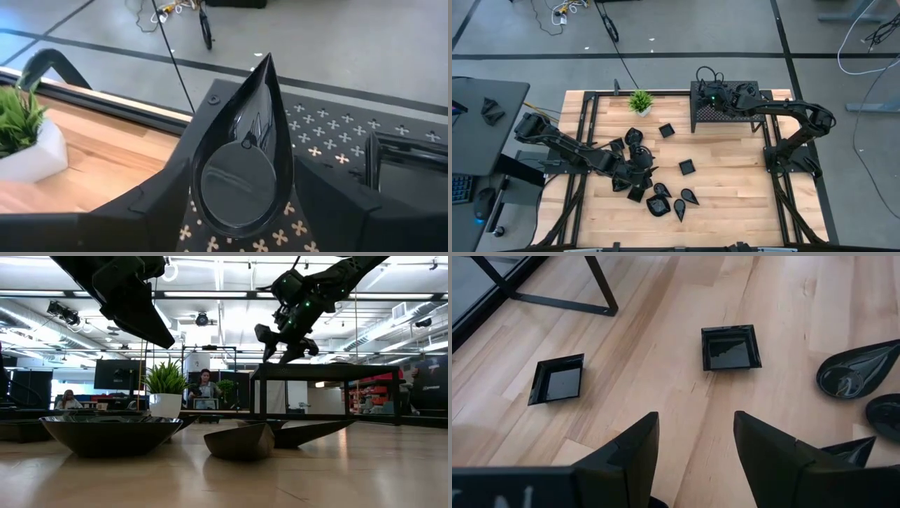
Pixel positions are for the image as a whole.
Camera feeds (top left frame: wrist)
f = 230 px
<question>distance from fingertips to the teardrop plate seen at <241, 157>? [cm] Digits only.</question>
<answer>0.5</answer>
